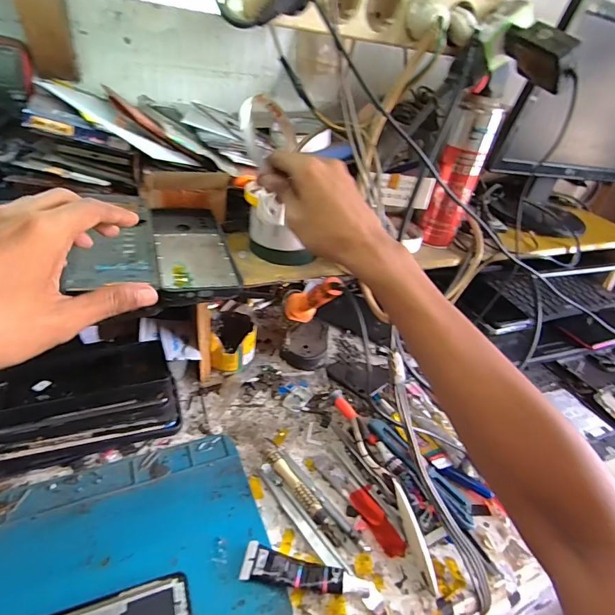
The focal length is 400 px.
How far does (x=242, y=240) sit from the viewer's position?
52.7 cm

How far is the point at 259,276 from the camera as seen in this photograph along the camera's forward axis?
1.543ft

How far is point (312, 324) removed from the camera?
1.997 feet

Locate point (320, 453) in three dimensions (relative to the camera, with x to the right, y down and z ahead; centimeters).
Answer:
(1.4, 16.2, 45.3)

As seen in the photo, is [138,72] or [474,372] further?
[138,72]

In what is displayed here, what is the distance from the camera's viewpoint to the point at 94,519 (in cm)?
36.8

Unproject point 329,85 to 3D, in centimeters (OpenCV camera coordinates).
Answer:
(3.6, -36.8, 65.9)

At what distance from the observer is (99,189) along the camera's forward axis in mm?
449

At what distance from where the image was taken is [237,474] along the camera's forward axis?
42.0 centimetres

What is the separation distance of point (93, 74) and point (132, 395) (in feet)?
1.418

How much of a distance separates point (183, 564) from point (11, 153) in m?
0.411

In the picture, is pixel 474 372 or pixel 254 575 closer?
pixel 474 372

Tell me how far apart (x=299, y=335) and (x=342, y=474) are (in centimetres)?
21.5

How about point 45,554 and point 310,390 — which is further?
point 310,390

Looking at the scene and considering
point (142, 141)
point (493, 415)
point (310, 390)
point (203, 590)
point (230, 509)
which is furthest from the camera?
point (310, 390)

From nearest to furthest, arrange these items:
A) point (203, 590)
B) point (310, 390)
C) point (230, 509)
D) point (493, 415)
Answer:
point (493, 415) → point (203, 590) → point (230, 509) → point (310, 390)

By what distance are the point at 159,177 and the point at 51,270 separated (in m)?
0.265

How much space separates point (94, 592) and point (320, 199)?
1.176ft

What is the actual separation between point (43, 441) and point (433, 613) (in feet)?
1.228

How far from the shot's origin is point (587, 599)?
0.222m

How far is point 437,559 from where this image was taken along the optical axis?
0.377m

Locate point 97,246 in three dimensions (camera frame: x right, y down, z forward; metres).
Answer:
(-0.193, -0.057, 0.374)

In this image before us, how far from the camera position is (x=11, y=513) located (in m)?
0.365
